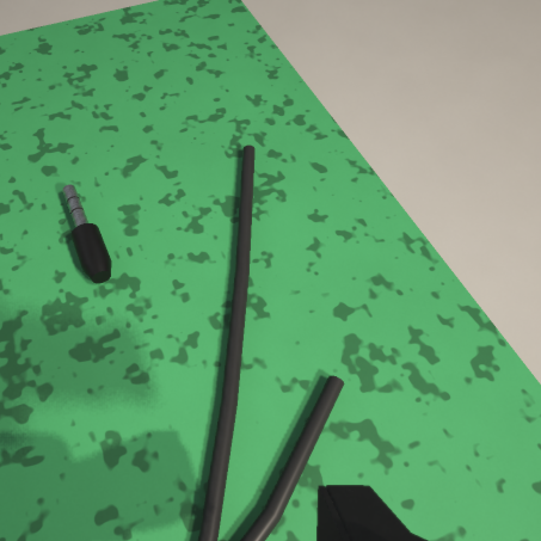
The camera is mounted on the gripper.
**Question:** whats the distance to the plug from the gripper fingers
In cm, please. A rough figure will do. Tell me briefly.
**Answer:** roughly 14 cm

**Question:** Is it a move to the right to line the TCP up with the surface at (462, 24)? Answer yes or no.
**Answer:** Yes.

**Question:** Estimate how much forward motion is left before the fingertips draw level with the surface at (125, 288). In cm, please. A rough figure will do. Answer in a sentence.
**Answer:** The surface at (125, 288) is 12 cm ahead.

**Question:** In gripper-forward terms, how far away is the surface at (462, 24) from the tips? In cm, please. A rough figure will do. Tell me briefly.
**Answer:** Roughly 25 cm.

